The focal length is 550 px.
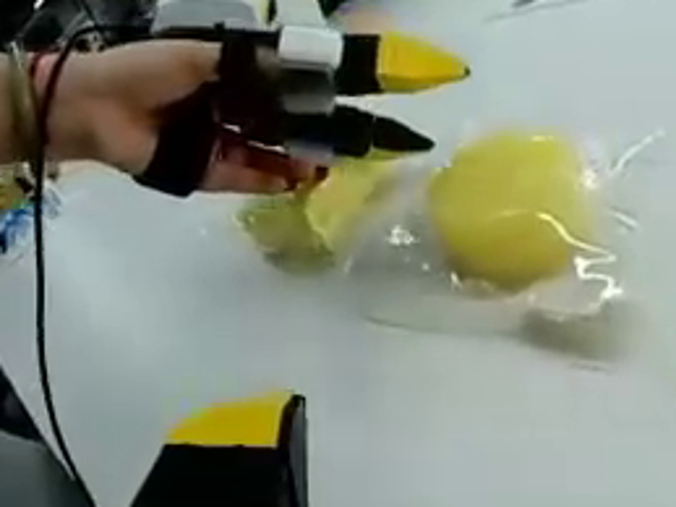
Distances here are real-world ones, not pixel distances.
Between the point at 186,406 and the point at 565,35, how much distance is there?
0.411 meters

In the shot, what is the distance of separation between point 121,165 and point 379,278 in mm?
157

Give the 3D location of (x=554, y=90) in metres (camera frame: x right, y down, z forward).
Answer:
(0.153, -0.116, 0.358)

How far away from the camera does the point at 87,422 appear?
37.9 centimetres

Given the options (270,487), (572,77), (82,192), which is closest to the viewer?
(270,487)

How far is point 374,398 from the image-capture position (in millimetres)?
251

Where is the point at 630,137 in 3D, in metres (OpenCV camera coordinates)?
(0.164, -0.064, 0.275)

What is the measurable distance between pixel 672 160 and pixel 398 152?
0.545 feet

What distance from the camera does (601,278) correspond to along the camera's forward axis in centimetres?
21.6

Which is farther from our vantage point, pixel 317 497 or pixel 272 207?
pixel 272 207

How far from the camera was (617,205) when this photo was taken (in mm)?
246

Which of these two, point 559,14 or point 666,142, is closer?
point 666,142

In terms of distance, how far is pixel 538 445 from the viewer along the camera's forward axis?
18.7 centimetres

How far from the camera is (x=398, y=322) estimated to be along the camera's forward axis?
0.279 m

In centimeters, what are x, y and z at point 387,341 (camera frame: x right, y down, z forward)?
(2.3, 4.4, 27.4)

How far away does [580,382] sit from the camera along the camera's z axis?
0.194 metres

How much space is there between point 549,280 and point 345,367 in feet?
0.361

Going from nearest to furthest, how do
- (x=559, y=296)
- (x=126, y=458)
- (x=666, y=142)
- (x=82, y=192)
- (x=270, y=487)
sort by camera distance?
1. (x=270, y=487)
2. (x=559, y=296)
3. (x=666, y=142)
4. (x=126, y=458)
5. (x=82, y=192)

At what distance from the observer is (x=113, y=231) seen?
0.677 metres

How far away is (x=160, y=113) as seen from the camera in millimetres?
280

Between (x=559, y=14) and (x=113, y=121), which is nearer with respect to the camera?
(x=113, y=121)

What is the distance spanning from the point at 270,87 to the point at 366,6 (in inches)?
27.15

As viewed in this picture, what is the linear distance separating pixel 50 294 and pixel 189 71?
0.501 m
